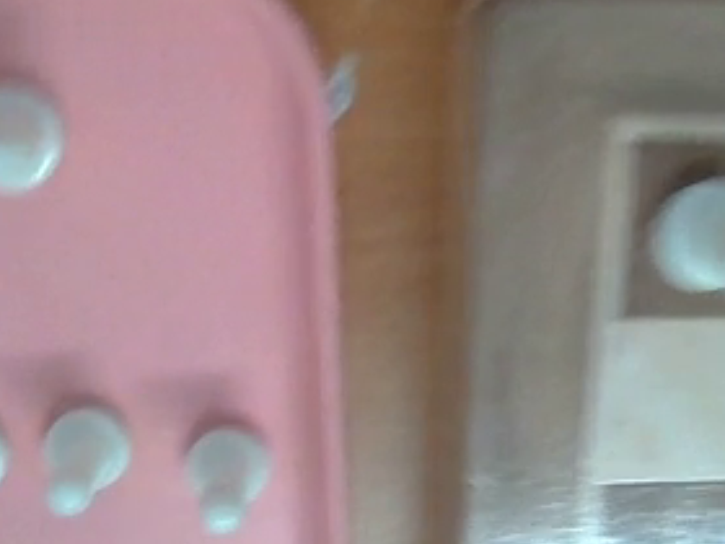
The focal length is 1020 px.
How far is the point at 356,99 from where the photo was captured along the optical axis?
0.603ft

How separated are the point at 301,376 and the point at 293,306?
0.045 feet

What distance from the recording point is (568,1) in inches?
6.21

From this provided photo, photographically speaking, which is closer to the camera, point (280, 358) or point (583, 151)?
point (583, 151)

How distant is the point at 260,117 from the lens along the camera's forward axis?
180mm

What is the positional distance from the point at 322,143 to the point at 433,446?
6.7 cm

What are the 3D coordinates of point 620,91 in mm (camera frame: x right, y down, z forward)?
(41, -29, 162)

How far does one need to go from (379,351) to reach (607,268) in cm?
4.9

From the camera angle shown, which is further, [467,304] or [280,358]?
[280,358]

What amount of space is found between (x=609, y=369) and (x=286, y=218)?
0.063 metres

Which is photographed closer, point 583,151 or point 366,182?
point 583,151

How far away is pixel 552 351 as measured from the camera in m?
0.172

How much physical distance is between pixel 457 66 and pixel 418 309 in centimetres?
4.7

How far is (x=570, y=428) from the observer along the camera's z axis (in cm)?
17.6

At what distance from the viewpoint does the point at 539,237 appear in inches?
6.58

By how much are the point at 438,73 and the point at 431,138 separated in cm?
1.2

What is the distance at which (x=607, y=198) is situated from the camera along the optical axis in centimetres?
16.6

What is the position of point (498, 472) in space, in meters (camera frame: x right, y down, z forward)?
(0.024, 0.035, 0.178)

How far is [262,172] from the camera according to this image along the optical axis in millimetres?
182

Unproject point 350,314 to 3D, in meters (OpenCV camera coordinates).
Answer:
(-0.002, 0.008, 0.194)

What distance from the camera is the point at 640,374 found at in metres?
0.175
